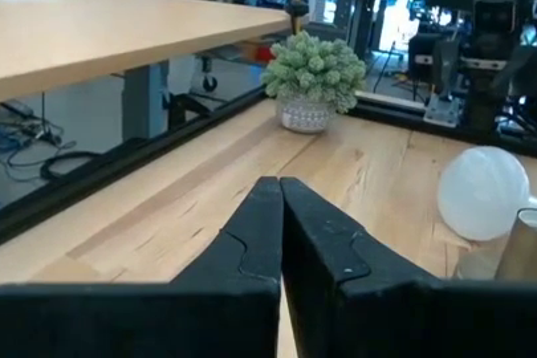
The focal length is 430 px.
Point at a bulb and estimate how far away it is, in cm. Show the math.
Position in the image: (483, 190)
Opposite edges: (449, 227), (516, 160)
Apparent span = sqrt((516 - 449)^2 + (227 - 160)^2) = 95 px
Physical span: about 9.3 cm
Distance from the camera = focal length * physical span / apparent span = 430 * 9.3 / 95 = 42.1 cm
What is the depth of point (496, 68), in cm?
52.3
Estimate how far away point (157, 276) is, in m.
0.342
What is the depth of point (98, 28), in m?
0.756
